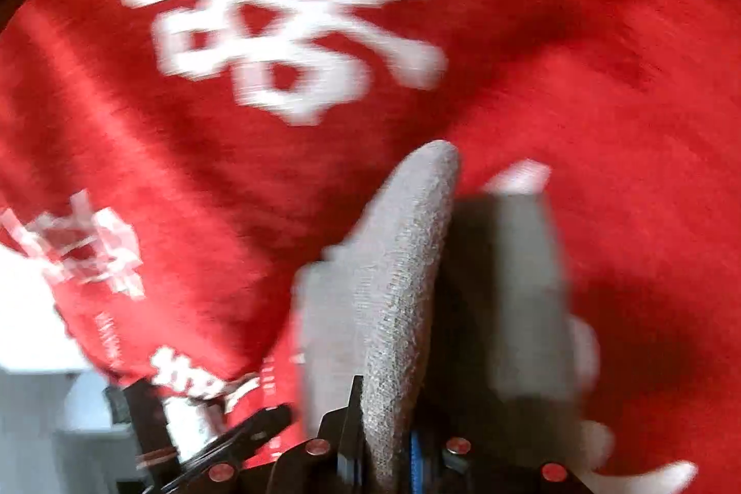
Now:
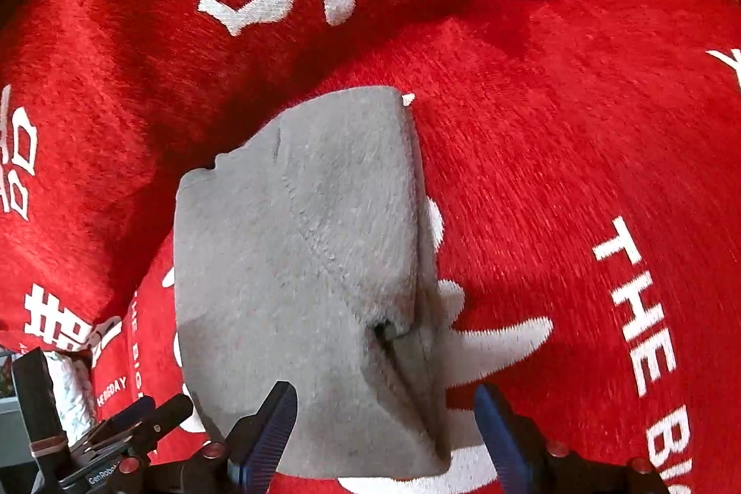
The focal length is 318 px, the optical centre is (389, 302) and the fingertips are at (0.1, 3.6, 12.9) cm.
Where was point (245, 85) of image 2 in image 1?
[340, 176]
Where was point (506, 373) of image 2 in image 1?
out of view
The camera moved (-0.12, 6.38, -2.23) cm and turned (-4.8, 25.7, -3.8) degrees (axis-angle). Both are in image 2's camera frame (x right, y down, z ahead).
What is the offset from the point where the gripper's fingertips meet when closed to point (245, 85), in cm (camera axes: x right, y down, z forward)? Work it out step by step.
In image 1: (340, 176)
Lens distortion: too large to triangulate
Estimated depth ≈ 19.9 cm
Right of the camera ≈ -12.1 cm
Down from the camera ≈ -18.2 cm
Offset = (right, down, depth) − fingertips = (-12.1, -18.2, 19.9) − (0.1, 3.6, 12.9) = (-12.2, -21.8, 7.0) cm
Would the fingertips close on that exact spot? no
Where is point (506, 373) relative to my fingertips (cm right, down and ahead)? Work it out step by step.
In image 1: out of view, so can't triangulate
Estimated depth ≈ 16.8 cm
Right of the camera ≈ 6.6 cm
Down from the camera ≈ 4.0 cm
Offset = (right, down, depth) − fingertips = (6.6, 4.0, 16.8) − (0.1, 3.6, 12.9) = (6.5, 0.4, 3.9) cm
Would the fingertips close on that exact spot? no
